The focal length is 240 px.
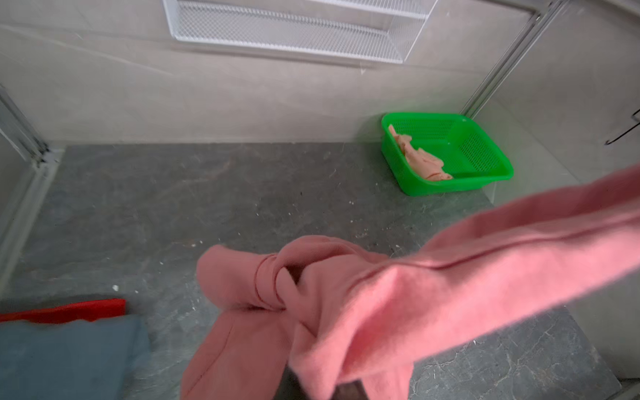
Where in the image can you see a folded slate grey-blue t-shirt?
[48, 368]

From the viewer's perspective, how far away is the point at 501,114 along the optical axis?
29.75 inches

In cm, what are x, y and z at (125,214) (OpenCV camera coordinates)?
(-38.9, 2.6, 49.3)

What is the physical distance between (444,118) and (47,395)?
1.009 m

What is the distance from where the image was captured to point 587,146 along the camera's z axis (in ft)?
1.910

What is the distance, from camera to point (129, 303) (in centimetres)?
41.6

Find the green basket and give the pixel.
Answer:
(464,184)

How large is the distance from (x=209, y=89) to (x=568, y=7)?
2.912ft

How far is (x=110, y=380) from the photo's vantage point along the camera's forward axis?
318mm

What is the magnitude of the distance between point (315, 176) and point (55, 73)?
564 mm

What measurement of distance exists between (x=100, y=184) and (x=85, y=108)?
16.9 cm

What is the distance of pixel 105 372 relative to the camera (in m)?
0.318

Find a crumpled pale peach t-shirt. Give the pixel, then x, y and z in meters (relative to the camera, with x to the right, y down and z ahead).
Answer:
[423, 163], at (0.271, -0.092, 0.639)

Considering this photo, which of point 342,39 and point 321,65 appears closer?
point 342,39

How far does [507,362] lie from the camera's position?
0.496 m

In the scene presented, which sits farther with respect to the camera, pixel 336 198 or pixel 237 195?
pixel 336 198

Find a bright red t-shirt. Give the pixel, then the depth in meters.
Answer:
[55, 310], 0.371 meters

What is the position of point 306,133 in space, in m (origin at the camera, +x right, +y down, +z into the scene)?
(-0.041, -0.192, 0.738)

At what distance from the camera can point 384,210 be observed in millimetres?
642

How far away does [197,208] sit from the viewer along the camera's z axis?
1.749 ft
